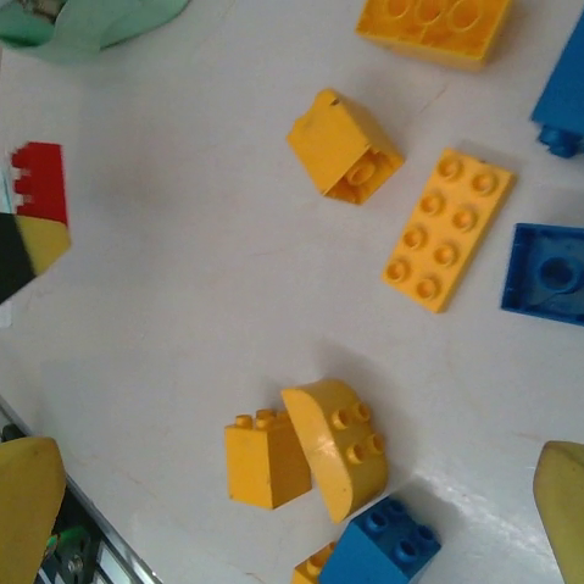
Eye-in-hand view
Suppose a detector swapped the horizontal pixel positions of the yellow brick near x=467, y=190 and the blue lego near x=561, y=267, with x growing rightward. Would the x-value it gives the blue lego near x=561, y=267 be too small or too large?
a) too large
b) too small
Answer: b
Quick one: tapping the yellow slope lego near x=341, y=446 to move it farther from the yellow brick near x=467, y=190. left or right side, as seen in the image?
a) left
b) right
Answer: b
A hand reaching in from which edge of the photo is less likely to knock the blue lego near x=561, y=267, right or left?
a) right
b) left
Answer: b
